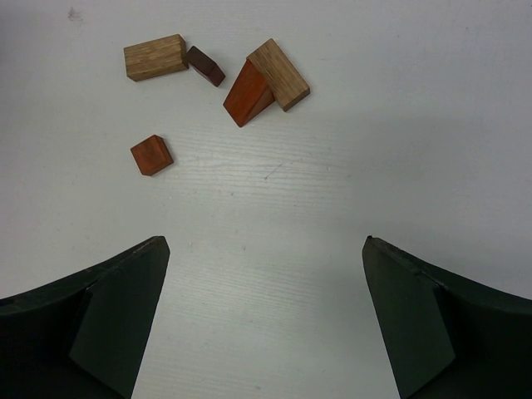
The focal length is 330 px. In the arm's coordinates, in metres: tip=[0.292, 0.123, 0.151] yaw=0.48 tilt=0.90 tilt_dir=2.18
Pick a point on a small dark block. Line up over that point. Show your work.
Small dark block: pixel (204, 66)
Spot straight below the gripper: (292, 227)
Offset right in the picture ≈ -0.071 m
Offset up in the picture ≈ 0.142 m
Picture right, in the arm's axes = (cos(yaw), sin(yaw)) = (cos(0.48), sin(0.48)) = (0.887, 0.462)
Picture up, in the arm's axes = (-sin(yaw), cos(yaw)) = (-0.462, 0.887)
Move = offset right × picture right + offset up × picture up = -0.071 × (0.887, 0.462) + 0.142 × (-0.462, 0.887) = (-0.129, 0.093) m
Target = tip + move = (0.292, 0.123) + (-0.129, 0.093) = (0.163, 0.216) m
Length of the move = √((-0.129)² + 0.093²) = 0.159 m
Already lined up (within 0.02 m)? 0.159 ≥ 0.02, so no
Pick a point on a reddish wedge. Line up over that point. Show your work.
Reddish wedge: pixel (247, 94)
Spot straight below the gripper: (292, 227)
Offset right in the picture ≈ -0.036 m
Offset up in the picture ≈ 0.116 m
Picture right, in the arm's axes = (cos(yaw), sin(yaw)) = (cos(0.48), sin(0.48)) = (0.887, 0.462)
Picture up, in the arm's axes = (-sin(yaw), cos(yaw)) = (-0.462, 0.887)
Move = offset right × picture right + offset up × picture up = -0.036 × (0.887, 0.462) + 0.116 × (-0.462, 0.887) = (-0.086, 0.086) m
Target = tip + move = (0.292, 0.123) + (-0.086, 0.086) = (0.206, 0.209) m
Length of the move = √((-0.086)² + 0.086²) = 0.122 m
Already lined up (within 0.02 m)? 0.122 ≥ 0.02, so no
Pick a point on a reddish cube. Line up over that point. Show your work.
Reddish cube: pixel (151, 155)
Spot straight below the gripper: (292, 227)
Offset right in the picture ≈ -0.130 m
Offset up in the picture ≈ 0.069 m
Picture right, in the arm's axes = (cos(yaw), sin(yaw)) = (cos(0.48), sin(0.48)) = (0.887, 0.462)
Picture up, in the arm's axes = (-sin(yaw), cos(yaw)) = (-0.462, 0.887)
Move = offset right × picture right + offset up × picture up = -0.130 × (0.887, 0.462) + 0.069 × (-0.462, 0.887) = (-0.147, 0.001) m
Target = tip + move = (0.292, 0.123) + (-0.147, 0.001) = (0.145, 0.124) m
Length of the move = √((-0.147)² + 0.001²) = 0.147 m
Already lined up (within 0.02 m)? 0.147 ≥ 0.02, so no
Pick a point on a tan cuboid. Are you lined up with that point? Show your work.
Tan cuboid: pixel (155, 56)
Spot straight below the gripper: (292, 227)
Offset right in the picture ≈ -0.127 m
Offset up in the picture ≈ 0.162 m
Picture right, in the arm's axes = (cos(yaw), sin(yaw)) = (cos(0.48), sin(0.48)) = (0.887, 0.462)
Picture up, in the arm's axes = (-sin(yaw), cos(yaw)) = (-0.462, 0.887)
Move = offset right × picture right + offset up × picture up = -0.127 × (0.887, 0.462) + 0.162 × (-0.462, 0.887) = (-0.187, 0.085) m
Target = tip + move = (0.292, 0.123) + (-0.187, 0.085) = (0.105, 0.208) m
Length of the move = √((-0.187)² + 0.085²) = 0.205 m
Lined up (within 0.02 m)? 0.205 ≥ 0.02, so no
